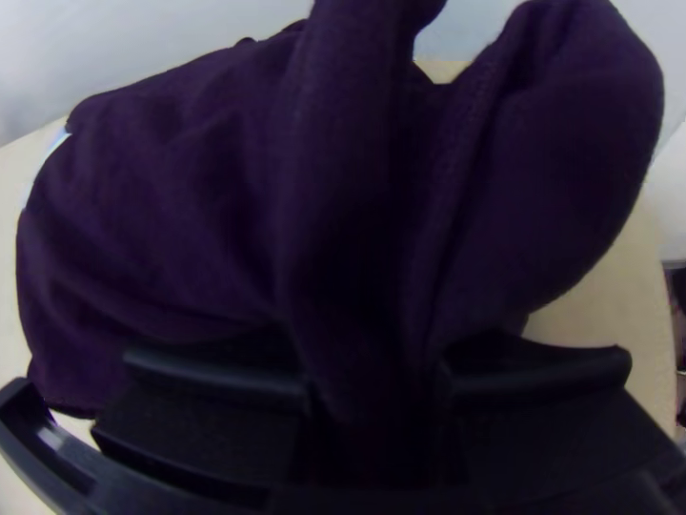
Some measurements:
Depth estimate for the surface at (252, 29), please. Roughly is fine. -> Around 11 inches.
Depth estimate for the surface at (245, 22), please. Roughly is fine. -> Around 11 inches.
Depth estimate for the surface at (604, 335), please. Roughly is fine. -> Around 4 inches.
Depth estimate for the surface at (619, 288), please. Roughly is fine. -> Around 5 inches.
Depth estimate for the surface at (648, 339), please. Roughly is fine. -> Around 4 inches.
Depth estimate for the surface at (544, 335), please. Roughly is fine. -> Around 5 inches.
